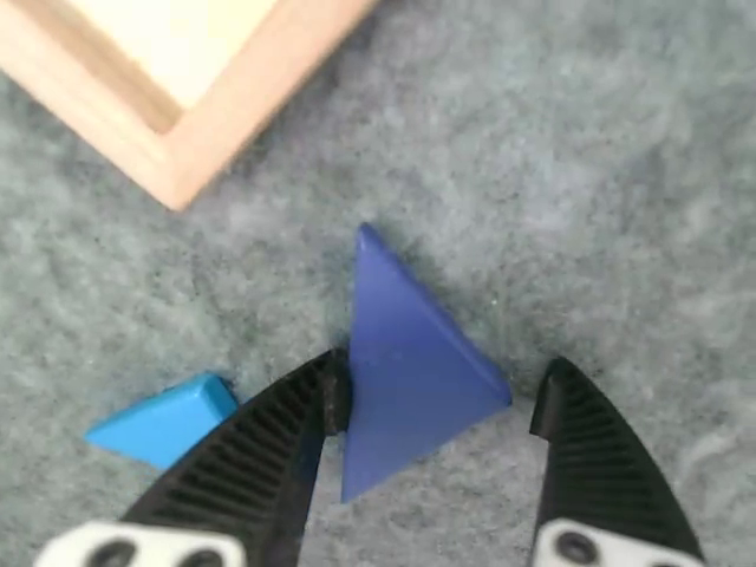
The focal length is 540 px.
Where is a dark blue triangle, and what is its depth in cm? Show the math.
Location: (402, 367)
Opposite edges: (349, 362), (500, 370)
Size in the image = sqrt((500 - 349)**2 + (370 - 362)**2) = 151 px
True size ~ 3.4 cm
Distance = focal length * true size / size in the image = 540 * 3.4 / 151 = 12.2 cm
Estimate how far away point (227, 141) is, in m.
0.090
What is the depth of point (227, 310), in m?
0.116
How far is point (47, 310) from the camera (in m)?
0.116
